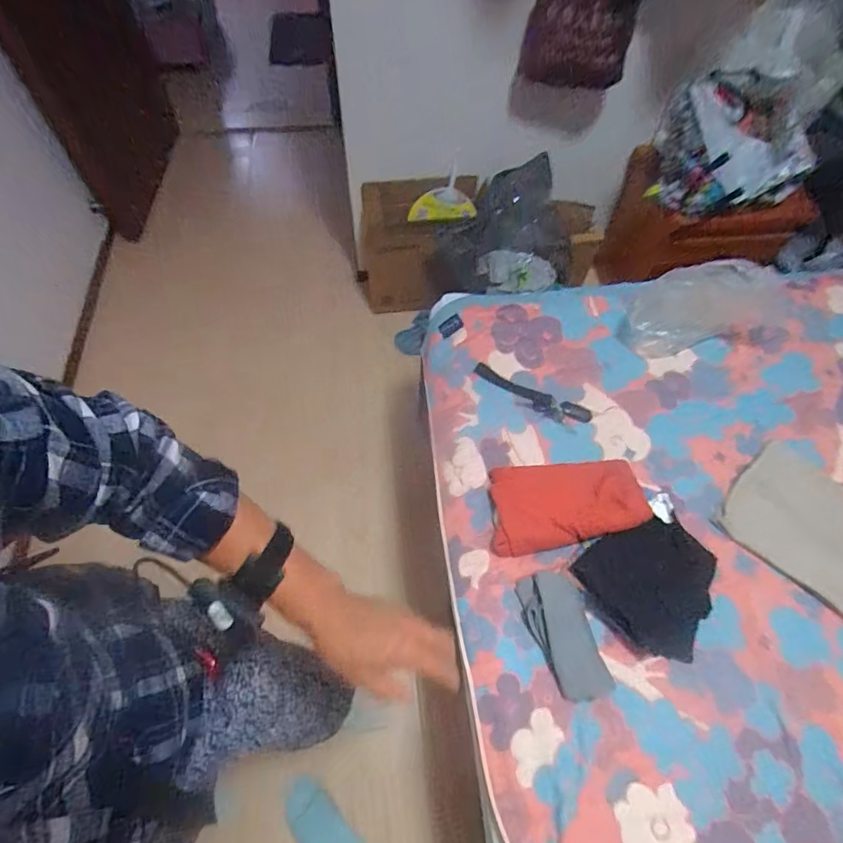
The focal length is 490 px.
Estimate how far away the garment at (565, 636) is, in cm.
77.4
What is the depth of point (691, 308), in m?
1.030
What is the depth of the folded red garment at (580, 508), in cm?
84.7
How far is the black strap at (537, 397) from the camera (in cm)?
98.0
